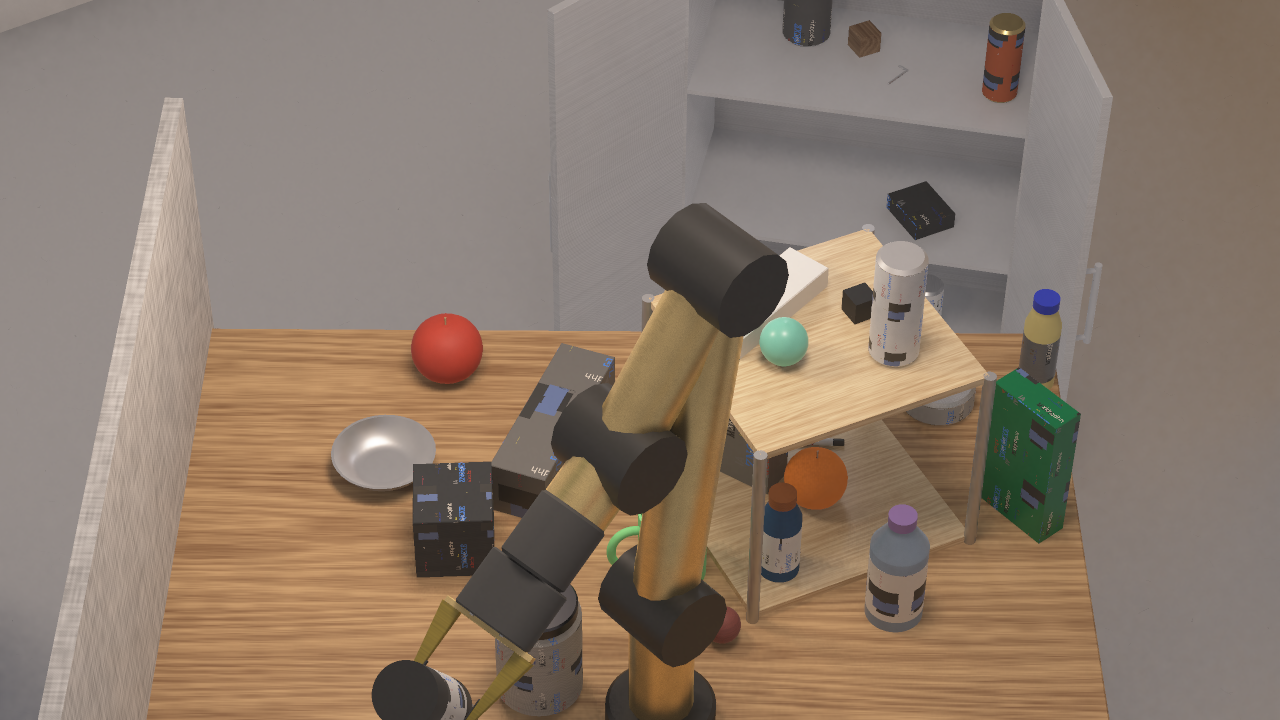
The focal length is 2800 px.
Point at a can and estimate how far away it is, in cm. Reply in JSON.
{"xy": [898, 303], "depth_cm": 283.4}
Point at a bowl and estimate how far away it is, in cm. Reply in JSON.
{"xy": [382, 452], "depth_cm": 315.0}
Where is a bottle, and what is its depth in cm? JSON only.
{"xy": [897, 572], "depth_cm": 290.1}
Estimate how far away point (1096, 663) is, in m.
2.94
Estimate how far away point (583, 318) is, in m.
4.35
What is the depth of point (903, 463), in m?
3.13
